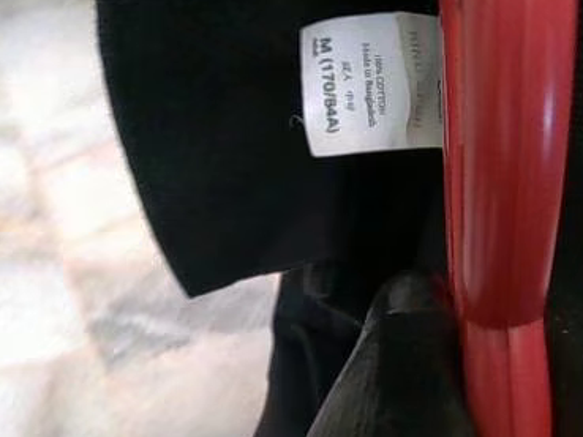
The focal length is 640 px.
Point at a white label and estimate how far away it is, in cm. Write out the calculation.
Pixel: (372, 67)
Edges: (368, 14), (376, 151)
Apparent size = √((376 - 368)² + (151 - 14)²) = 137 px
Real size ≈ 2.3 cm
Depth = focal length × real size / apparent size = 640 × 2.3 / 137 = 10.7 cm
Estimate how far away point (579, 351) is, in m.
0.065
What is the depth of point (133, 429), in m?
0.766
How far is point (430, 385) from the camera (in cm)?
6.2
